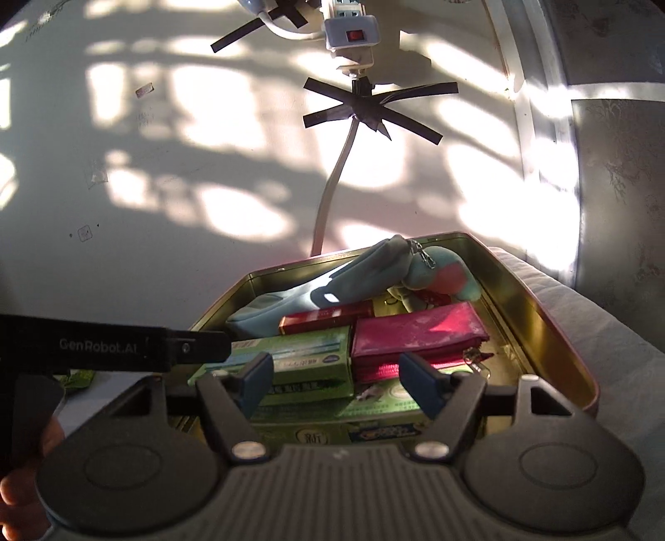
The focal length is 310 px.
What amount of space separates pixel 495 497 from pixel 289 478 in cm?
3.8

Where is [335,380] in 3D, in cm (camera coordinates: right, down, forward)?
(-0.4, 6.0, 19.8)

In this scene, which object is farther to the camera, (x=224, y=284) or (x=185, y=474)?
(x=224, y=284)

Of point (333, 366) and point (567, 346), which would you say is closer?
point (567, 346)

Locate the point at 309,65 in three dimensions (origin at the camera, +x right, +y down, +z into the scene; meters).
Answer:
(-0.042, -0.304, 0.343)

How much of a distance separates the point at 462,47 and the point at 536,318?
419 mm

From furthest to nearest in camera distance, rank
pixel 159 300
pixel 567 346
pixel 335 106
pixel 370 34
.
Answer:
1. pixel 159 300
2. pixel 335 106
3. pixel 370 34
4. pixel 567 346

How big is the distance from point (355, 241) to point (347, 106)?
0.196 metres

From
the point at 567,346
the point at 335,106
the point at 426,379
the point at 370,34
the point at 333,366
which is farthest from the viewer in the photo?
the point at 335,106

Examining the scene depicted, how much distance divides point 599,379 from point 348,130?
40.8cm

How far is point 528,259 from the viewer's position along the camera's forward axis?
1.595 feet

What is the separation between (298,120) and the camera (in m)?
0.375

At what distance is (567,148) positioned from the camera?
34.0 centimetres

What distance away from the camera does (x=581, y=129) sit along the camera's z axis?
1.001 feet

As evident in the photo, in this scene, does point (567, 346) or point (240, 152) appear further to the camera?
point (240, 152)

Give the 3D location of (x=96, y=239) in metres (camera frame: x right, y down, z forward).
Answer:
(-0.413, -0.083, 0.400)

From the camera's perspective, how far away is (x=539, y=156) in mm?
377

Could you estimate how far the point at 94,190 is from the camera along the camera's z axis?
14.51 inches

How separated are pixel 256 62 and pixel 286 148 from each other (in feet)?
0.456

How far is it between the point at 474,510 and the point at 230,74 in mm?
479

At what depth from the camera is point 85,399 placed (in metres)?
0.253

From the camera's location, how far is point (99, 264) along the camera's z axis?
1.365 ft

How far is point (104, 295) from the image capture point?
0.437 metres
